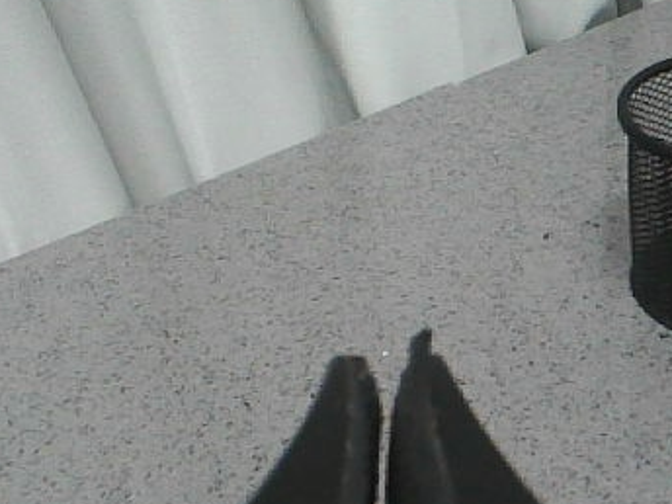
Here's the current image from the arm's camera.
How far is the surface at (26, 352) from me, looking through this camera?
about 48.9cm

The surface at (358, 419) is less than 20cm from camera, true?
yes

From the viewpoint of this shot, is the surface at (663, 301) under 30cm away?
no

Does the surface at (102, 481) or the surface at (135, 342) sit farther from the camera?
the surface at (135, 342)

